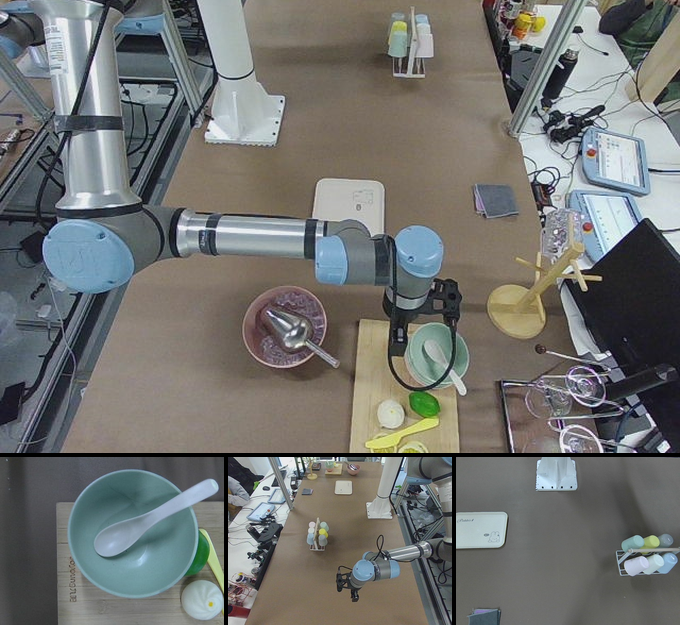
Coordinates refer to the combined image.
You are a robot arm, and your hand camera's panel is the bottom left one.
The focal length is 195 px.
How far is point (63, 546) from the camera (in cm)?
30.5
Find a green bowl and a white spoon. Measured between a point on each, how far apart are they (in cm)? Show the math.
Green bowl: pixel (152, 555), depth ~ 25.0 cm
White spoon: pixel (152, 517), depth ~ 22.1 cm
Gap in the image plane ~ 4.3 cm
Depth gap = 25.0 - 22.1 = 2.9 cm
Straight-line distance = sqrt(gap in the image plane**2 + depth gap**2) = sqrt(4.3**2 + 2.9**2) = 5.2 cm
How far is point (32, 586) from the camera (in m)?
0.311
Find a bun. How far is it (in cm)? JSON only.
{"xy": [202, 599], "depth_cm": 28.2}
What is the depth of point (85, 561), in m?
0.222
